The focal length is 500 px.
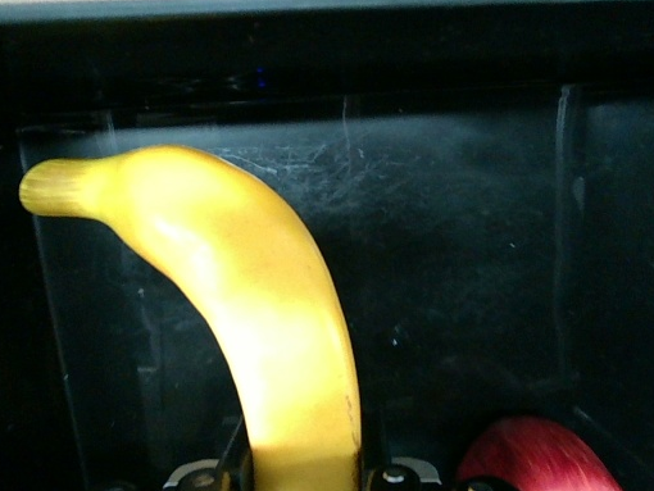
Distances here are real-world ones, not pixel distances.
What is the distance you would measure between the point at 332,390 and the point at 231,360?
2.8 cm

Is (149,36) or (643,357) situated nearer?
(149,36)

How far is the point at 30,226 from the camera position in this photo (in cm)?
20.5

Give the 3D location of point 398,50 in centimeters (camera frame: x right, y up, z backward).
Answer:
(2.1, 5.8, -14.6)

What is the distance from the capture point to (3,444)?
0.582ft

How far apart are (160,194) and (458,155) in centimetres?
13.6

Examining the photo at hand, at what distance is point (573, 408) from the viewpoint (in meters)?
0.244

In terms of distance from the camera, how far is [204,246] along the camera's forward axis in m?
0.125

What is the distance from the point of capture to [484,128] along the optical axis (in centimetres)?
21.5

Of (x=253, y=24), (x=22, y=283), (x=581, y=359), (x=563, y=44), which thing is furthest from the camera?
(x=581, y=359)

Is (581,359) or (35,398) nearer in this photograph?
(35,398)

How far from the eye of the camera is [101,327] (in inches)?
8.53

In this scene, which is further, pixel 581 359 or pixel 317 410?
pixel 581 359

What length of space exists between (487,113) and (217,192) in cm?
13.7

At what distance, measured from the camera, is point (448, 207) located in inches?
8.66

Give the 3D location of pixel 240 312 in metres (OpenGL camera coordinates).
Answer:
(-0.022, -0.017, -0.126)

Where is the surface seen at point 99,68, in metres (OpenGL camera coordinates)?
(-0.065, 0.050, -0.143)

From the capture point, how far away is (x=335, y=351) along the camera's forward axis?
0.128 m

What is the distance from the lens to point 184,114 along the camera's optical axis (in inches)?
8.03

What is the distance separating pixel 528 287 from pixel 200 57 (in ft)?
0.574

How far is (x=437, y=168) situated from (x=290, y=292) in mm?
116

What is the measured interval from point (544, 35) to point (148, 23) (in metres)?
0.106

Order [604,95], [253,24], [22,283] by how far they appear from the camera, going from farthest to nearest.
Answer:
[604,95] > [22,283] > [253,24]
